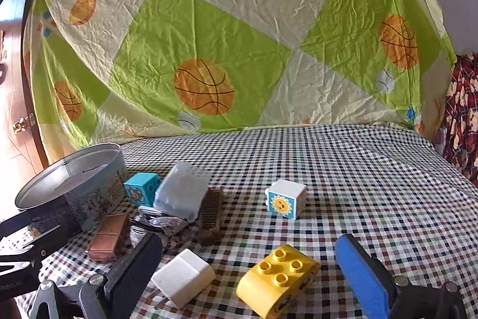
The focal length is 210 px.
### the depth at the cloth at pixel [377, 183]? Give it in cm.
Roughly 28.2 cm

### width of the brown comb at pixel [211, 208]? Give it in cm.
Roughly 2.7 cm

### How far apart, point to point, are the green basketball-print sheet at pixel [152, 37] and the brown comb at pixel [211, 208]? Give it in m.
Roughly 0.477 m

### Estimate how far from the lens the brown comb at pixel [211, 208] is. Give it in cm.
Roughly 24.9 cm

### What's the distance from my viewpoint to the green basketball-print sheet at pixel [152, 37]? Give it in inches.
Roughly 16.4 in

